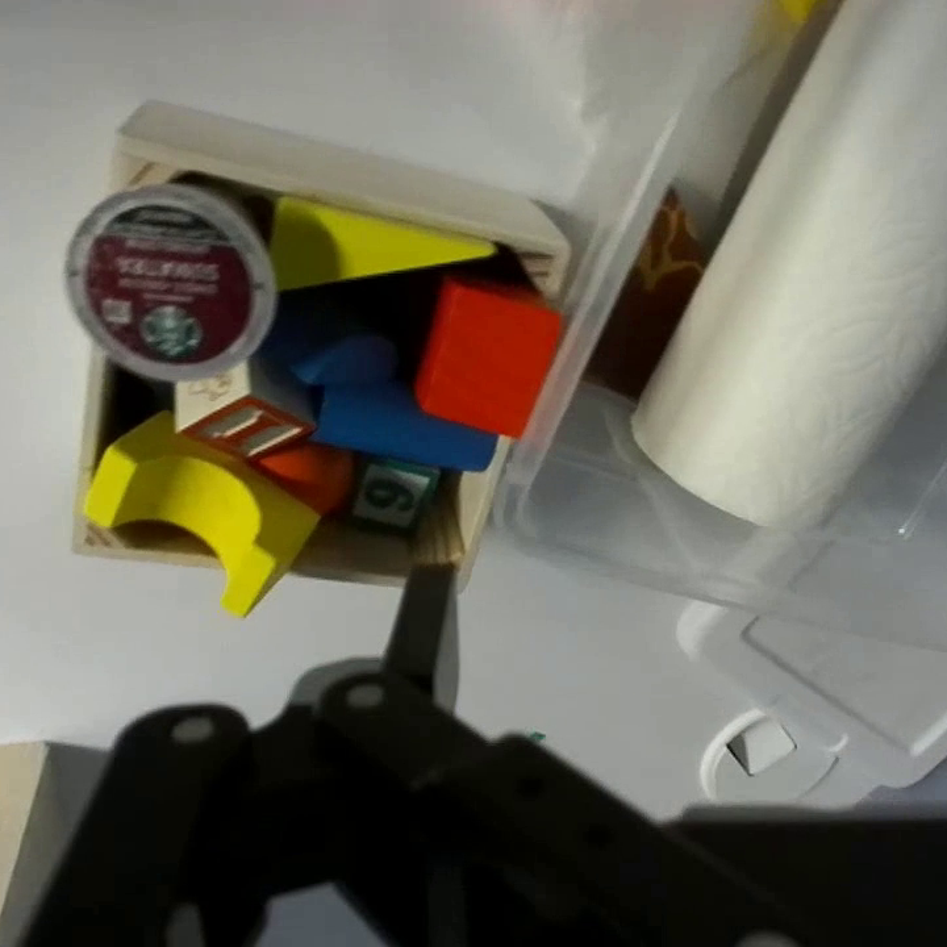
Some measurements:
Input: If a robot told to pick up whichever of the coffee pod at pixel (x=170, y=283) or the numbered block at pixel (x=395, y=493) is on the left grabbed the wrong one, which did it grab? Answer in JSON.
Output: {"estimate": "the numbered block"}
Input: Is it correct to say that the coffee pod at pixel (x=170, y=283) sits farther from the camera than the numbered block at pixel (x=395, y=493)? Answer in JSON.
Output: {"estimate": "no"}
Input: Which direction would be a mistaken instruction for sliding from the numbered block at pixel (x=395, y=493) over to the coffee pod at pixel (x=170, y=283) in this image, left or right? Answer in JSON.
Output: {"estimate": "right"}
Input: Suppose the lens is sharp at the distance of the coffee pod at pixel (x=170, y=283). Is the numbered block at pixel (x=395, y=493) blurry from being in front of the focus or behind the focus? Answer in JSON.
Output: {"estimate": "behind the focus"}
